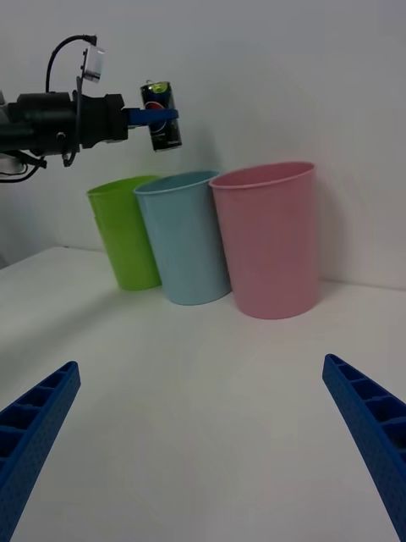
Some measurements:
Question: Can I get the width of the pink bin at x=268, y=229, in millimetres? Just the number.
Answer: 127

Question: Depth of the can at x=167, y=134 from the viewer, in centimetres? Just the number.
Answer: 51.3

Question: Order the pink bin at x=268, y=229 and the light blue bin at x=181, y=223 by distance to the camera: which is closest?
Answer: pink bin

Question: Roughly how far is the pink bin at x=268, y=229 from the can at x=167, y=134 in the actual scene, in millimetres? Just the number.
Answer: 225

